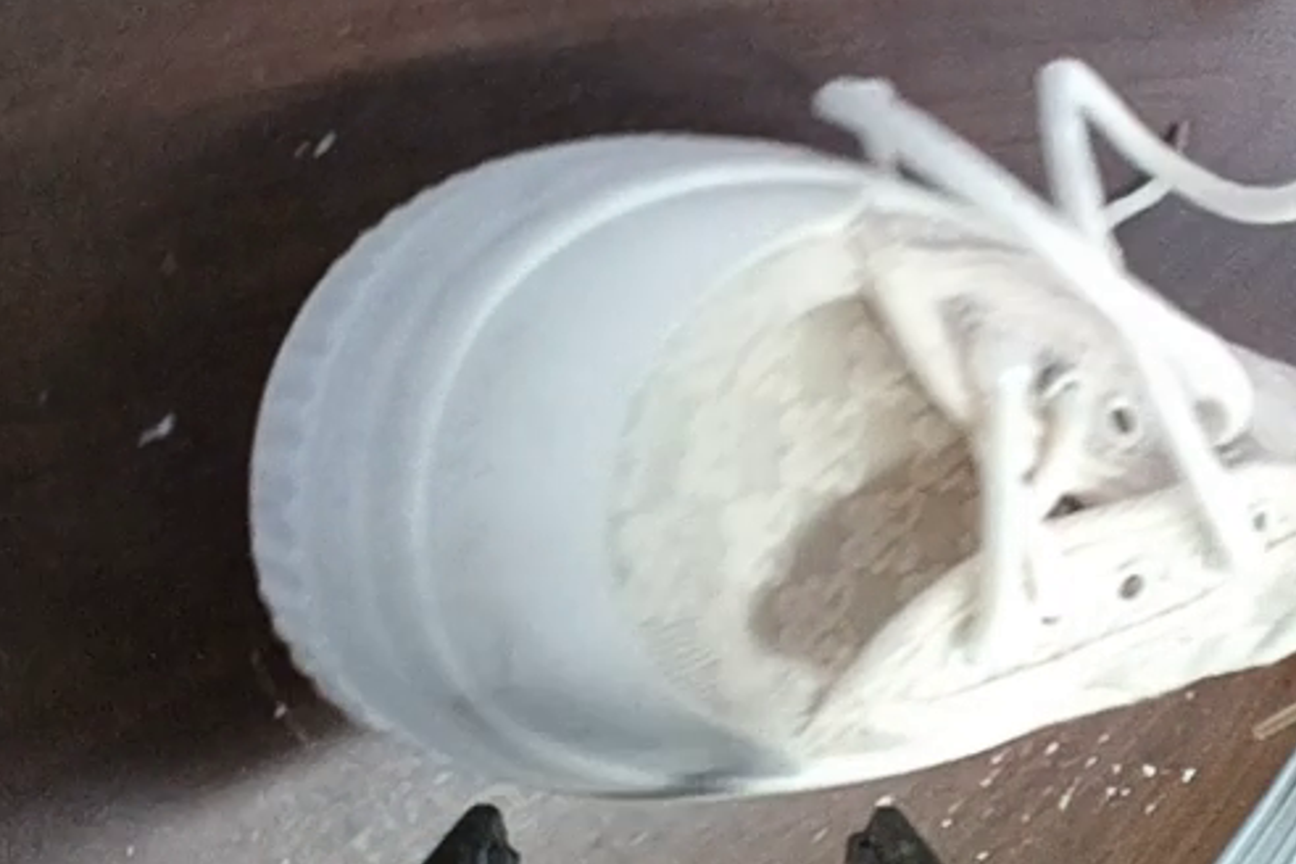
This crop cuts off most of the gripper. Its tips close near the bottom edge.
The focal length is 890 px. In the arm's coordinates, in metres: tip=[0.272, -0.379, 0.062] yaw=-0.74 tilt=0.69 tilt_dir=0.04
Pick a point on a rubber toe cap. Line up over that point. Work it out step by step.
Rubber toe cap: pixel (470, 493)
Going straight down, the gripper lands at: (527, 724)
Offset right in the image ≈ -0.024 m
Offset up in the image ≈ 0.043 m
Image right, in the arm's axes = (cos(yaw), sin(yaw)) = (cos(-0.74), sin(-0.74)) = (0.738, -0.674)
Image up, in the arm's axes = (-sin(yaw), cos(yaw)) = (0.674, 0.738)
Move = offset right × image right + offset up × image up = -0.024 × (0.738, -0.674) + 0.043 × (0.674, 0.738) = (0.011, 0.048) m
Target = tip + move = (0.272, -0.379) + (0.011, 0.048) = (0.283, -0.331) m
Length of the move = √(0.011² + 0.048²) = 0.049 m
Lined up before moving (within 0.02 m)? 0.049 ≥ 0.02, so no
